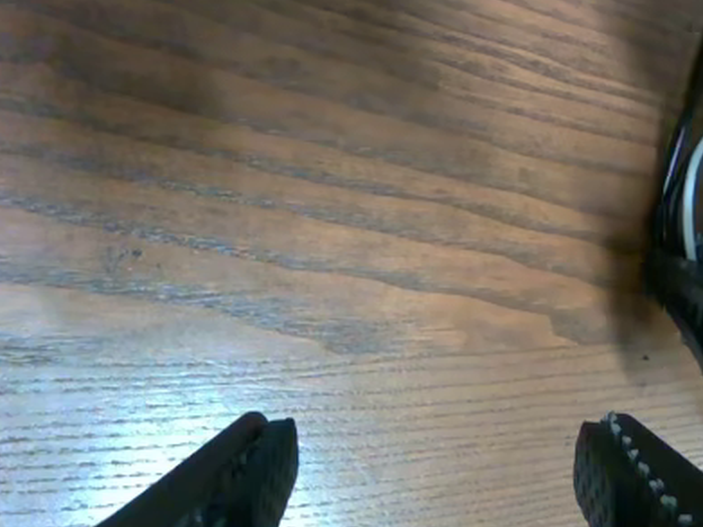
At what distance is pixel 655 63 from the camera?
0.19 metres

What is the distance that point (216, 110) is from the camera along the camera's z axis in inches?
6.07

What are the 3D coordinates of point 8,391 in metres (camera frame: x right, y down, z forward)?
(-0.081, 0.030, 0.153)

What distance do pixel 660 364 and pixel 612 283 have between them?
4.5cm

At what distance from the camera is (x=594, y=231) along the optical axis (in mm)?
197

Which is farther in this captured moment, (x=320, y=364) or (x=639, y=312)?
(x=639, y=312)

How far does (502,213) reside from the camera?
18.4 centimetres

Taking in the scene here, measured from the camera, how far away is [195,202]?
157 millimetres

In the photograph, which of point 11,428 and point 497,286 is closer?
point 11,428

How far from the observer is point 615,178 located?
195 millimetres

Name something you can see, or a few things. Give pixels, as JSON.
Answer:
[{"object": "tangled cables", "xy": [691, 191]}]

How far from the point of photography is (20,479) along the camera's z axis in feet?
0.52

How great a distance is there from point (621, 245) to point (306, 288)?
115 mm

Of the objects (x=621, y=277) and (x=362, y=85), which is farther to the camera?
(x=621, y=277)

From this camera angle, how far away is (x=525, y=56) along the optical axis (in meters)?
0.18

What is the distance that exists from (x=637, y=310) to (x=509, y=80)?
3.97 inches

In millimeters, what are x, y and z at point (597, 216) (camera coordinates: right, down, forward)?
(87, -16, 196)

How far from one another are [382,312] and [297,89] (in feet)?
0.23
